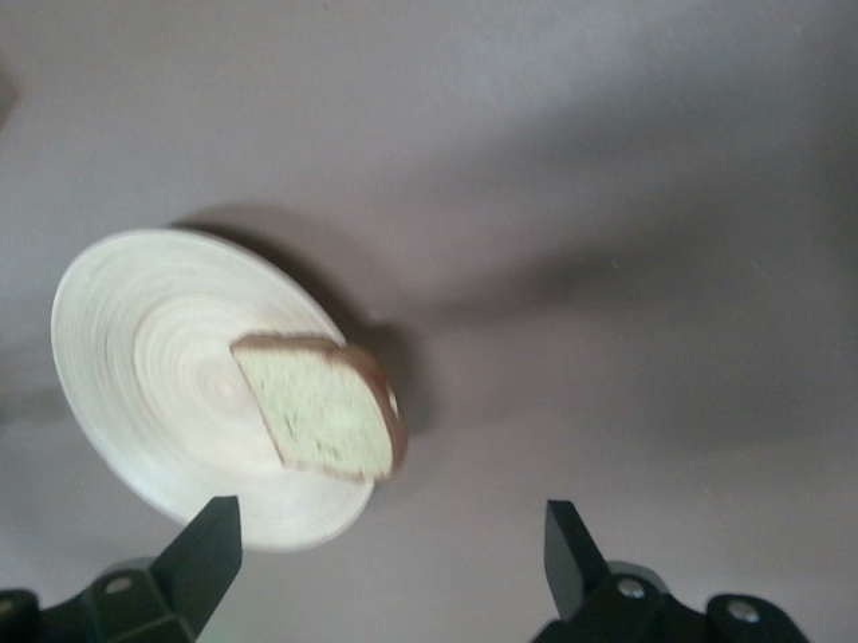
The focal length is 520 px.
**Question:** Once the photo is flipped top to bottom, which side of the frame holds the plate at (153, 304), left or right? Return JSON.
**Answer:** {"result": "left"}

**Question:** If this photo were rotated 90 degrees clockwise, would the plate at (153, 304) end up nearer the bottom or top? Return JSON.
**Answer:** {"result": "top"}

